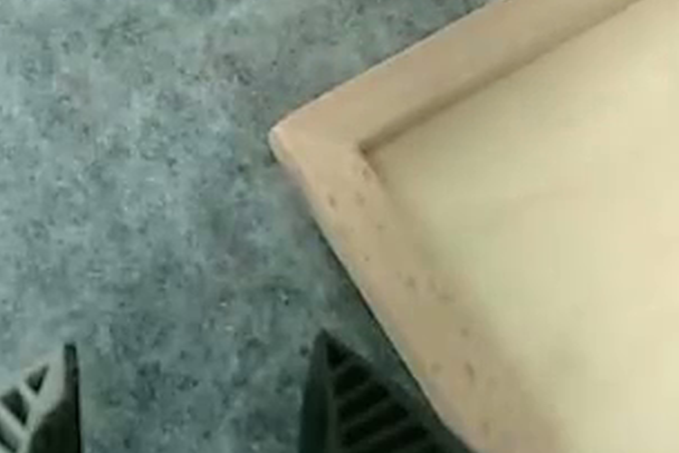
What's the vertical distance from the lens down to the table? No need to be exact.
16 centimetres
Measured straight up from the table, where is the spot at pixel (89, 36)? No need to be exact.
0 centimetres
